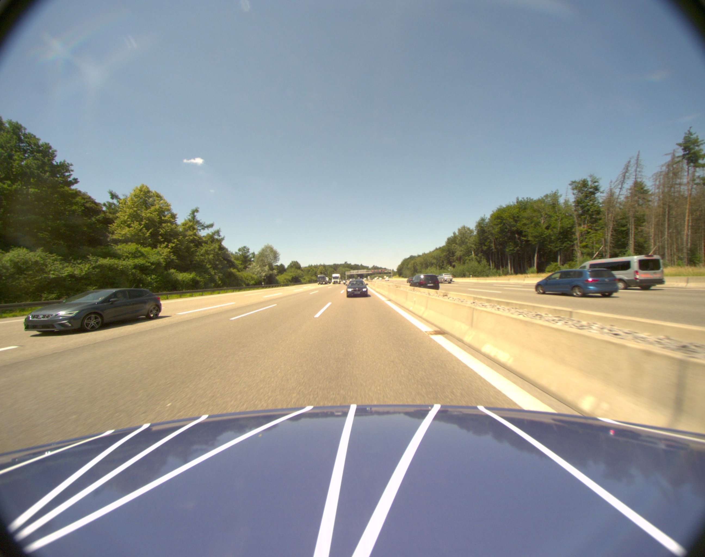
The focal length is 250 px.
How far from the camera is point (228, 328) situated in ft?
29.9

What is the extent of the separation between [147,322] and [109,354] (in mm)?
5741

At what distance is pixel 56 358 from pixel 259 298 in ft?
59.1

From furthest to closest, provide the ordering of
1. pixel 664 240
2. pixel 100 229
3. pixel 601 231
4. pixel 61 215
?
pixel 601 231 > pixel 664 240 > pixel 100 229 > pixel 61 215

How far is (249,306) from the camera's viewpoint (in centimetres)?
1597

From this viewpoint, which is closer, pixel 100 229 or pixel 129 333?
pixel 129 333

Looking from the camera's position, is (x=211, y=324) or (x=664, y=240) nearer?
(x=211, y=324)

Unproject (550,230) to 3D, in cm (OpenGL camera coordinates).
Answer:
(5266, 1356, -6647)

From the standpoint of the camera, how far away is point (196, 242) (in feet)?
189

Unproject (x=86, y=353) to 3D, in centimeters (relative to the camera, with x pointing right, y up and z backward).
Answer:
(-674, -182, -625)

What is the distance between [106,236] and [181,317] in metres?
34.2

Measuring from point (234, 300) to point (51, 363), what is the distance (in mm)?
16442

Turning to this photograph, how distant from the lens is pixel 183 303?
67.2 ft

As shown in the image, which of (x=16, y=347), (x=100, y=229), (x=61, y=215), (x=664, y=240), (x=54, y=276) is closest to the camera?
(x=16, y=347)

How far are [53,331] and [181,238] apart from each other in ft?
113

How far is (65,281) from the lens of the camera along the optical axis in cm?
2098

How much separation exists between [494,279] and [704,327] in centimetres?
4046

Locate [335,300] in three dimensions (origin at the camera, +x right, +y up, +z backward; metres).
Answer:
(-1.38, -1.46, -18.49)

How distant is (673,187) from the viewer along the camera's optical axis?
4419 cm

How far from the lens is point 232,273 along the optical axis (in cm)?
4852

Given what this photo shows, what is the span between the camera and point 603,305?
11278mm

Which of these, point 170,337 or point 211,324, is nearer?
point 170,337

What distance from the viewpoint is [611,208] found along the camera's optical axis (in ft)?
203
